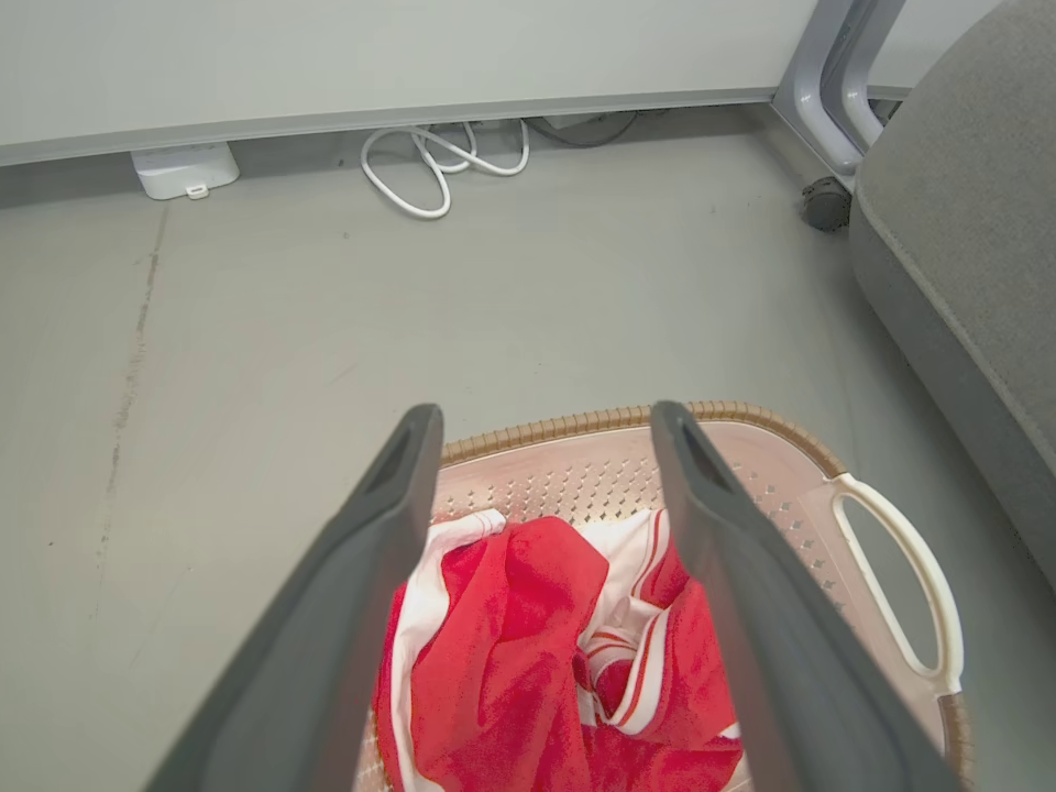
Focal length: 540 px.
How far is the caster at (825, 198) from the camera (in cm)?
64.6
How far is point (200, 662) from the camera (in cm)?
34.9
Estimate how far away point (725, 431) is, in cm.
32.4
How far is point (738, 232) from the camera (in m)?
0.647
